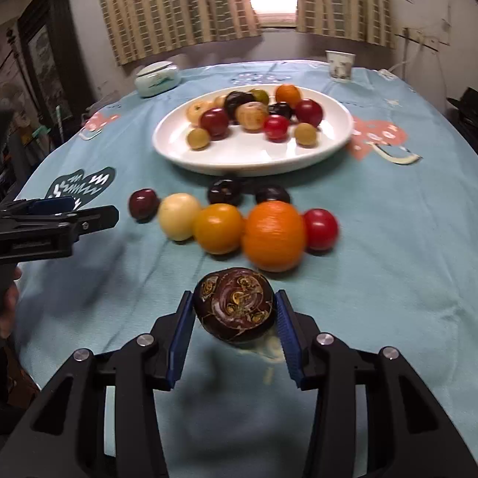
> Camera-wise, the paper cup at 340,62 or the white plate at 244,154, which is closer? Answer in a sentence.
Between the paper cup at 340,62 and the white plate at 244,154, the one that comes first in depth is the white plate.
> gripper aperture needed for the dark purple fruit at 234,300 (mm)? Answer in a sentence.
The breadth of the dark purple fruit at 234,300 is about 39 mm.
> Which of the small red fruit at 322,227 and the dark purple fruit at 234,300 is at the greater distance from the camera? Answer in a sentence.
Of the small red fruit at 322,227 and the dark purple fruit at 234,300, the one farther from the camera is the small red fruit.
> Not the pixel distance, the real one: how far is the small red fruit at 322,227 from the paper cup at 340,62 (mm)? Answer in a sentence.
Measured in 3D, the distance from the small red fruit at 322,227 to the paper cup at 340,62 is 506 mm.
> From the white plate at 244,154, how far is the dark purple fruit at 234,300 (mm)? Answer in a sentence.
In the real scene, the white plate at 244,154 and the dark purple fruit at 234,300 are separated by 186 mm, point to point.
